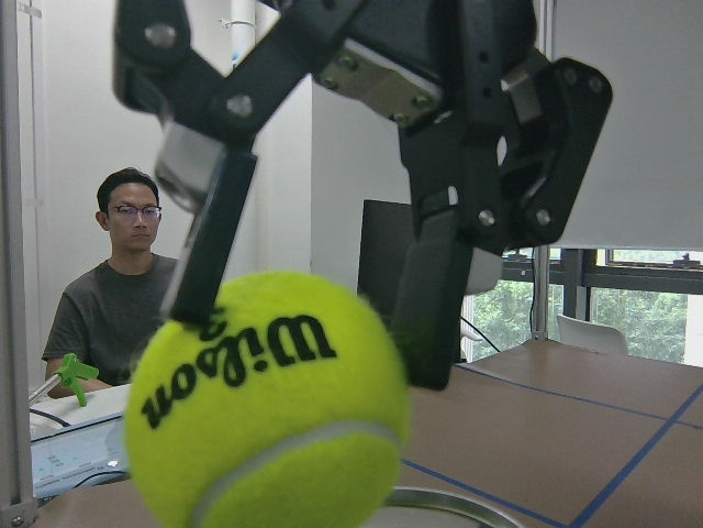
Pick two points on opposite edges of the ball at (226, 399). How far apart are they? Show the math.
Real size ~ 5.9 cm
Edge pixels: (129, 399), (408, 399)
Apparent size = 408 - 129 = 279 px
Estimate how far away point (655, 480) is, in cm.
59.7
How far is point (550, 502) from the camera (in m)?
0.548
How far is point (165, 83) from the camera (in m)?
0.098
